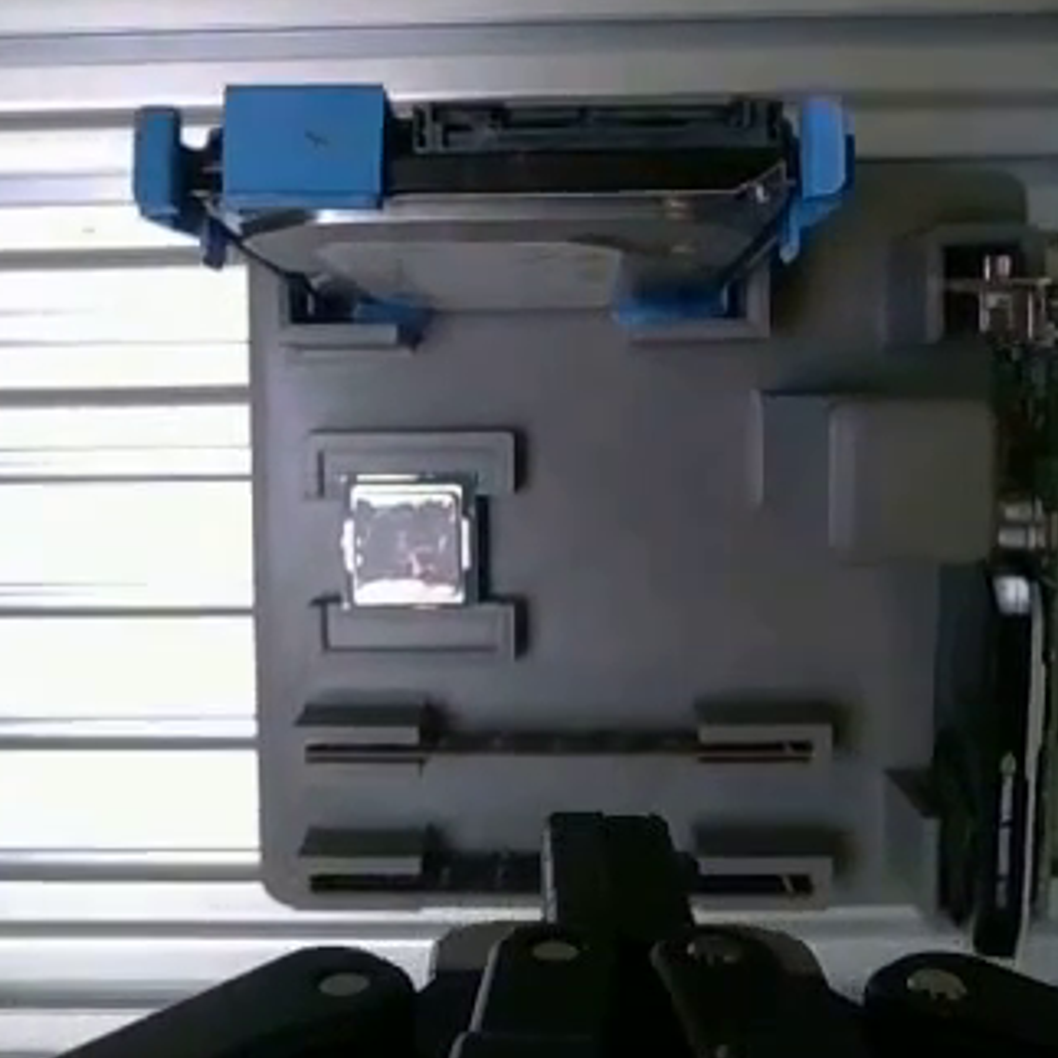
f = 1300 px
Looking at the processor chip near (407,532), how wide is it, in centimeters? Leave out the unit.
3.6
